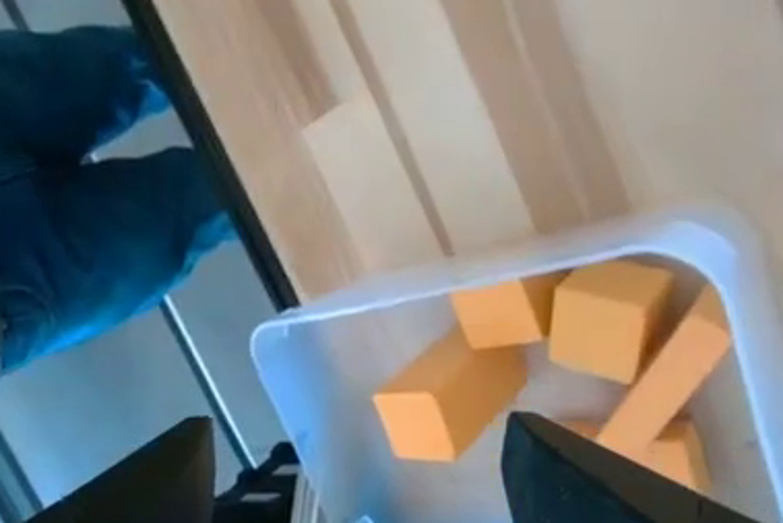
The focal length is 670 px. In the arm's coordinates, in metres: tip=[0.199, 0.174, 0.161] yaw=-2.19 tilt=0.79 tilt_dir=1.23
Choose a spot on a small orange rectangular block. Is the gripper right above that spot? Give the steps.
Small orange rectangular block: pixel (674, 453)
Going straight down, the gripper lands at: (627, 245)
Offset right in the image ≈ 0.022 m
Offset up in the image ≈ -0.085 m
Image right, in the arm's axes = (cos(yaw), sin(yaw)) = (cos(-2.19), sin(-2.19)) = (-0.580, -0.814)
Image up, in the arm's axes = (-sin(yaw), cos(yaw)) = (0.814, -0.580)
Move = offset right × image right + offset up × image up = 0.022 × (-0.580, -0.814) + (-0.085) × (0.814, -0.580) = (-0.082, 0.031) m
Target = tip + move = (0.199, 0.174) + (-0.082, 0.031) = (0.117, 0.205) m
Distance to move = √((-0.082)² + 0.031²) = 0.088 m
Lined up (within 0.02 m)? 0.088 ≥ 0.02, so no
